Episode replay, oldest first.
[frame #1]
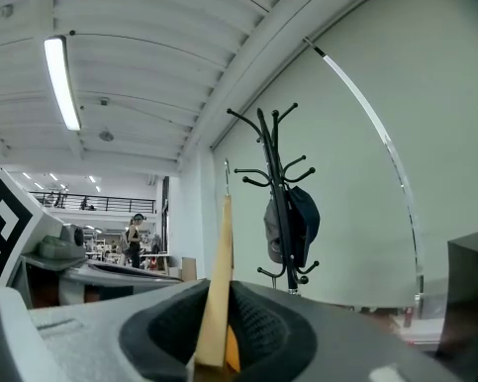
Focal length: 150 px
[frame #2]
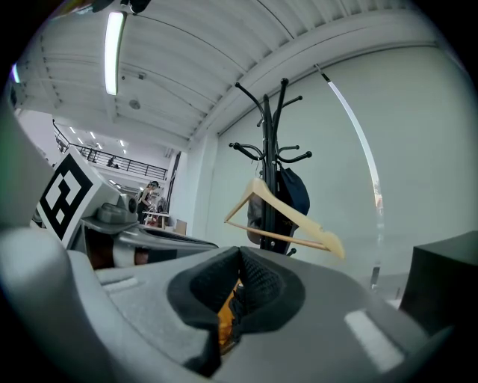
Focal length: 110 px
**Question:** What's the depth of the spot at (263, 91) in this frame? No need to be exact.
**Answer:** 112 cm

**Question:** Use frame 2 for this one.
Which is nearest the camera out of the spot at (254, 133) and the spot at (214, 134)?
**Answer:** The spot at (254, 133)

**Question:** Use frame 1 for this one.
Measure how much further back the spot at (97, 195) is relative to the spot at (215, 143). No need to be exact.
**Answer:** 141 cm

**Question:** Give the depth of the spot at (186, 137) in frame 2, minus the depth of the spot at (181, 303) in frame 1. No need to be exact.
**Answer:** 244 cm

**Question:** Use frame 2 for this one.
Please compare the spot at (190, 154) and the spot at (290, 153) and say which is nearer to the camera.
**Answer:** The spot at (290, 153)

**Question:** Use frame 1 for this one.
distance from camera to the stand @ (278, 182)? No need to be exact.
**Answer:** 53 cm

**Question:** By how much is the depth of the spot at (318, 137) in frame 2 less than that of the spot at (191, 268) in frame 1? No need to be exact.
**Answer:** 127 cm

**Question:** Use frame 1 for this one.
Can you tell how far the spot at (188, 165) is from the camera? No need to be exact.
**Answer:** 249 cm

